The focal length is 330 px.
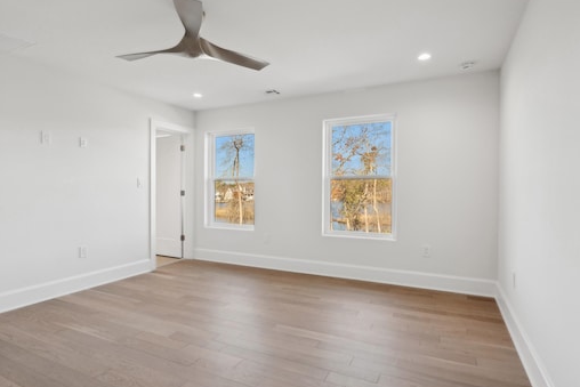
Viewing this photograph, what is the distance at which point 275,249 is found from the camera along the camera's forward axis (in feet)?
15.8

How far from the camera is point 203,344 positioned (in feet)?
8.02

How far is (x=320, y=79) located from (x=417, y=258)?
7.93 ft

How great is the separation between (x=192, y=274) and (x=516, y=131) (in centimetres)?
392

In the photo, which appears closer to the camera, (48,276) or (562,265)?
(562,265)

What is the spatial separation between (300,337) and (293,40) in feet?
8.09

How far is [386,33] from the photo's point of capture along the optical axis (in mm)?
2737

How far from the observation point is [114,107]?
404 centimetres

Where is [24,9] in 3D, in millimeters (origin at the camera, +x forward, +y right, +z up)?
(2242, -1903, 1316)

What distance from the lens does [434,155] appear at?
3.92 metres

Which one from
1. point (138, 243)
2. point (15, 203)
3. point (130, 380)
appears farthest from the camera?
point (138, 243)

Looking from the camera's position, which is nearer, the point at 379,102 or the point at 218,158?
the point at 379,102

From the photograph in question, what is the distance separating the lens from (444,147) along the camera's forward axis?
3.88 metres

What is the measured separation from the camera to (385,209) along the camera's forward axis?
4.23m

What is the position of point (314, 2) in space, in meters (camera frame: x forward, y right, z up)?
(2.26, 0.16, 1.31)

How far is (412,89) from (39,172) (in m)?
4.25

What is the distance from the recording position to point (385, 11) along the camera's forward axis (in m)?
2.40

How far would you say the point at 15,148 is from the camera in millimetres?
3061

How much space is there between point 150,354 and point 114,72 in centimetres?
291

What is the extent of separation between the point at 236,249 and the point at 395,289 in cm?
238

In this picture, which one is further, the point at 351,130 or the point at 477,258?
the point at 351,130

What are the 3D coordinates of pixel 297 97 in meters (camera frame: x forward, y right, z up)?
(4.62, 0.09, 1.35)

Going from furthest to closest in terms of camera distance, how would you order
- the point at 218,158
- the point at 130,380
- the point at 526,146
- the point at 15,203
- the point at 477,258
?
the point at 218,158, the point at 477,258, the point at 15,203, the point at 526,146, the point at 130,380
